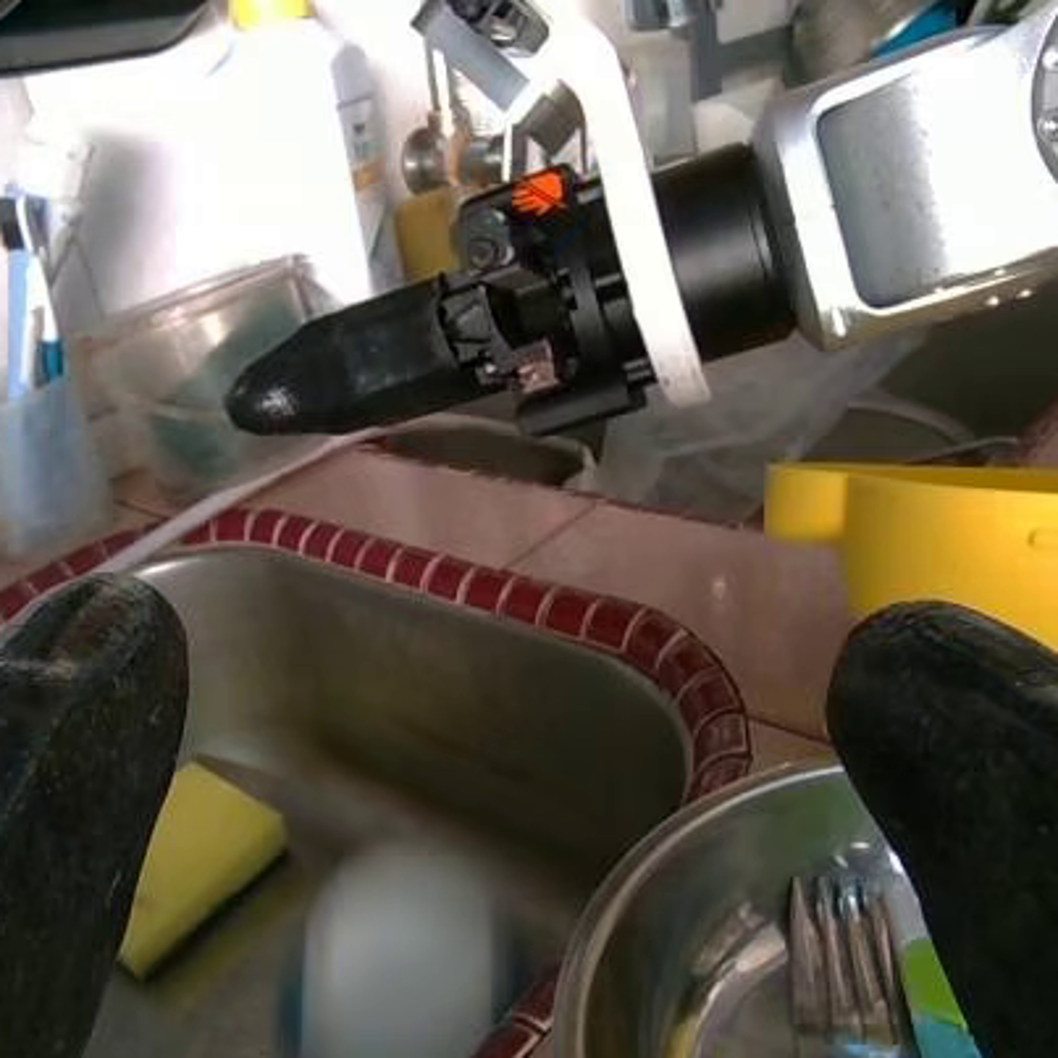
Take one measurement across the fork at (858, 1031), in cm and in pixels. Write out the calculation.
Real size ≈ 2.1 cm
Endpoints: (798, 1045), (906, 1021)
Apparent size = sqrt((906 - 798)^2 + (1045 - 1021)^2) = 111 px
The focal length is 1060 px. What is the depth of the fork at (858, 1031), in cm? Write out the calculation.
Depth = focal length * real size / apparent size = 1060 * 2.1 / 111 = 20.1 cm
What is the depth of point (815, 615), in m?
0.346
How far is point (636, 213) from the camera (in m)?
0.230
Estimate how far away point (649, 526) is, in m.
0.423
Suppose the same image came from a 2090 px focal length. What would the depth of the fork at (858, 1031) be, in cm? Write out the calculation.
Depth = focal length * real size / apparent size = 2090 * 2.1 / 111 = 39.5 cm
